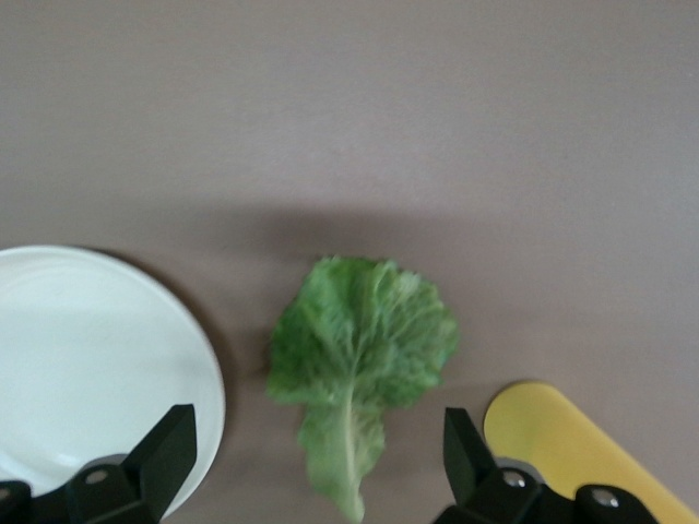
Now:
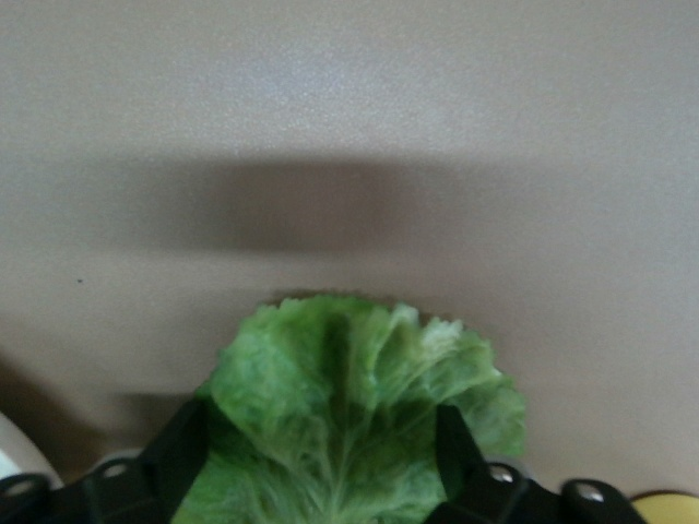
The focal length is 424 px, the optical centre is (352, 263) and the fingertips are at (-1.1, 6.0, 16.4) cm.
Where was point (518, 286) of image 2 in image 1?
[448, 259]
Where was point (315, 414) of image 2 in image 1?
[344, 318]
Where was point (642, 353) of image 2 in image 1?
[513, 299]
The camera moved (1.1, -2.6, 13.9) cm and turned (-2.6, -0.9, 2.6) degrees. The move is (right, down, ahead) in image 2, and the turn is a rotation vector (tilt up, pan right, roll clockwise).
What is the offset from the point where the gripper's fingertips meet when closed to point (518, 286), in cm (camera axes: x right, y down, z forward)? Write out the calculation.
Same point in image 1: (448, 259)
Lens distortion: small
Corrected for the turn = (448, 259) rotated by (2.6, 0.9, -2.6) degrees = (454, 235)
Disparity in x = 454 - 518 = -64 px
Pixels from centre = 454 - 352 = 102 px
Depth = (focal length * move right - pixels from centre * move ahead) / disparity = (424 * 1.1 - 102 * 13.9) / (-64) = (466.4 - 1417.8) / (-64) = -951.4 / (-64) = 14.9 cm
Right of the camera = (x - centre x) * depth / focal length = (518 - 352) * 14.9 / 424 = 5.8 cm
Down from the camera = (y - centre y) * depth / focal length = (286 - 263) * 14.9 / 424 = 0.8 cm
From the fingertips = (right, down, depth) - fingertips = (5.8, 0.8, 14.9) - (-1.1, 6.0, 16.4) = (6.9, -5.2, -1.5) cm
Would closing now pinch that exact spot? no
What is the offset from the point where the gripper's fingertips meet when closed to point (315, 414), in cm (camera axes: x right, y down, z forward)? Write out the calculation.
Same point in image 1: (344, 318)
Lens distortion: small
Corrected for the turn = (344, 318) rotated by (2.6, 0.9, -2.6) degrees = (353, 299)
Disparity in y = 299 - 414 = -115 px
Pixels from centre = 299 - 263 = 36 px
Depth = (focal length * move down - pixels from centre * move ahead) / disparity = (424 * (-2.6) - 36 * 13.9) / (-115) = (-1102.4 - 500.4) / (-115) = -1602.8 / (-115) = 13.9 cm
Right of the camera = (x - centre x) * depth / focal length = (315 - 352) * 13.9 / 424 = -1.2 cm
Down from the camera = (y - centre y) * depth / focal length = (414 - 263) * 13.9 / 424 = 5.0 cm
From the fingertips = (right, down, depth) - fingertips = (-1.2, 5.0, 13.9) - (-1.1, 6.0, 16.4) = (-0.1, -1.0, -2.5) cm
Would closing now pinch that exact spot? maybe
